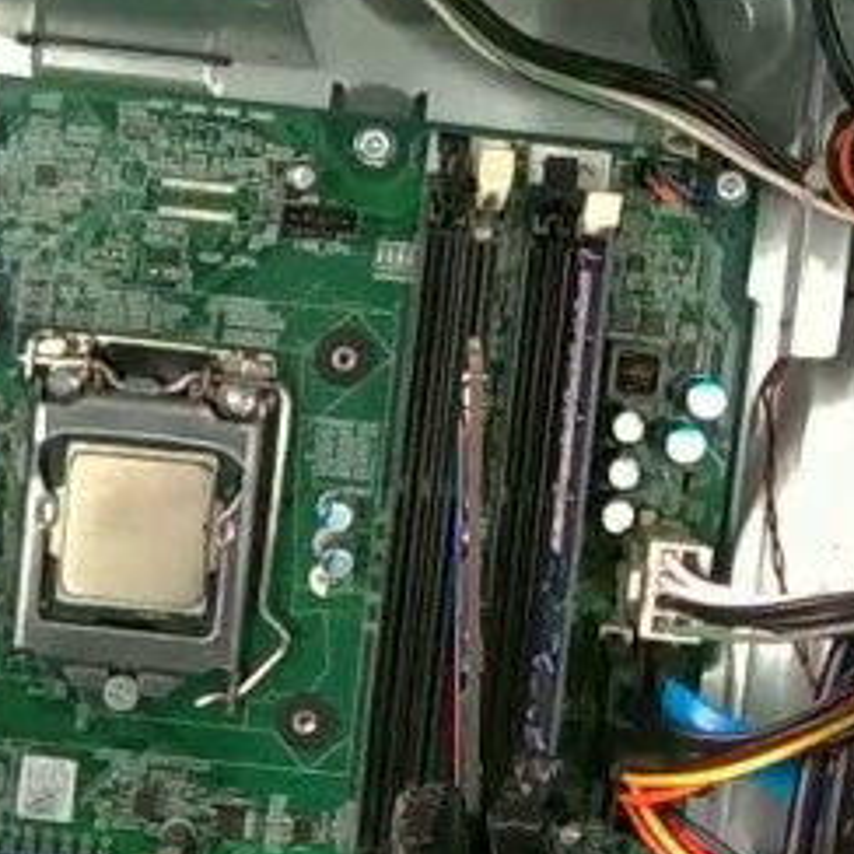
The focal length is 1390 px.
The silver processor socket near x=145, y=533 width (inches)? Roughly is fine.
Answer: 2
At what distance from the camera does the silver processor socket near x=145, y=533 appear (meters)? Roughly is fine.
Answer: 0.28
